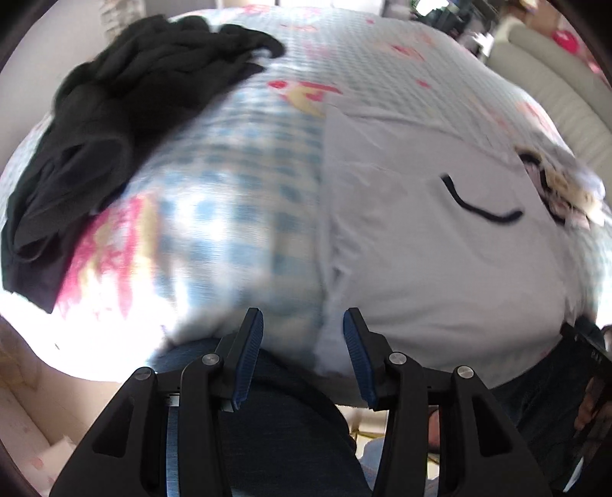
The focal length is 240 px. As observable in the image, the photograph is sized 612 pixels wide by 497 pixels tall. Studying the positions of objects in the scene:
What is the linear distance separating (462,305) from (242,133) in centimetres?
24.9

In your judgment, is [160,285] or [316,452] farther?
[160,285]

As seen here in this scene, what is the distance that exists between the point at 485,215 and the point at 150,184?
0.317m

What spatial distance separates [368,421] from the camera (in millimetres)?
506

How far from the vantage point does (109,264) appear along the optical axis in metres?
0.121

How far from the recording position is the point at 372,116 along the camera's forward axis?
10.11 inches

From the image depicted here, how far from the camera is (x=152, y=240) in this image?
132mm

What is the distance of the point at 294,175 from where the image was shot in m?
0.178

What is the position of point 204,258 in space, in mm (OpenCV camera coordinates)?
(-59, 3, 137)

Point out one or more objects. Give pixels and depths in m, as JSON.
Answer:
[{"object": "dark curved logo", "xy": [490, 215], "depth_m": 0.191}, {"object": "white garment", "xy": [439, 245], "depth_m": 0.163}, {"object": "blue checked bed cover", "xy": [237, 199], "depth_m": 0.154}]

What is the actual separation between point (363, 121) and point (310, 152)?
0.108 m

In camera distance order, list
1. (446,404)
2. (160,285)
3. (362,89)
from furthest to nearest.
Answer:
(362,89), (160,285), (446,404)

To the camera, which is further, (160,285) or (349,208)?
(349,208)

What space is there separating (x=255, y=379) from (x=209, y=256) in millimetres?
78

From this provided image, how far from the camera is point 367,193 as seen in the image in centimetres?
18.1

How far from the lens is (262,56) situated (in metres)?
0.362

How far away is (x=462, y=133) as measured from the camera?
0.273m

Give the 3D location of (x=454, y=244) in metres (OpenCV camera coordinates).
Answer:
(0.128, -0.008, 0.165)
